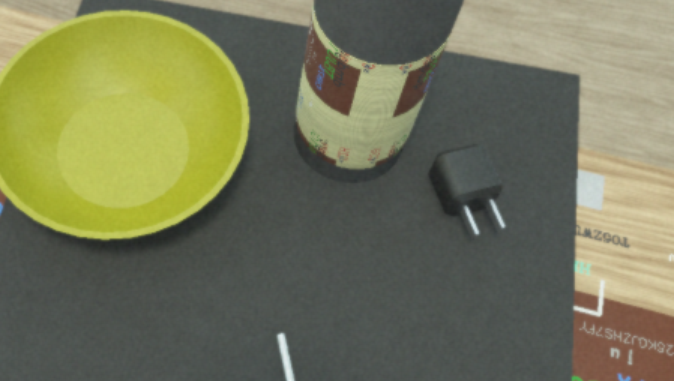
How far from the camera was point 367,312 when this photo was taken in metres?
0.37

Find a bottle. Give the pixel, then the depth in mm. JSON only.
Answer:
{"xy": [383, 14], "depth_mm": 288}

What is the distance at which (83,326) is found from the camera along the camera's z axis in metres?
0.35

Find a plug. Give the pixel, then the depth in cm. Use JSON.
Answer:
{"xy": [467, 185], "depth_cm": 37.8}

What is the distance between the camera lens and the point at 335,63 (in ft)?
1.04

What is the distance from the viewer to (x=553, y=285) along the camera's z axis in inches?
15.17

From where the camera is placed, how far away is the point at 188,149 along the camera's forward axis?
0.39 m

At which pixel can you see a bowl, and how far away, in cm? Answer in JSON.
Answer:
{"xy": [114, 125], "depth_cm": 38.8}

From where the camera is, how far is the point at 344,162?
0.38 metres

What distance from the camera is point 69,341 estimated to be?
0.34 m

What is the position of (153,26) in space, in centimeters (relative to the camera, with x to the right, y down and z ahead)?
(-8.9, -8.1, 38.6)

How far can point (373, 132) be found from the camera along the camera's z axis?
1.158 feet
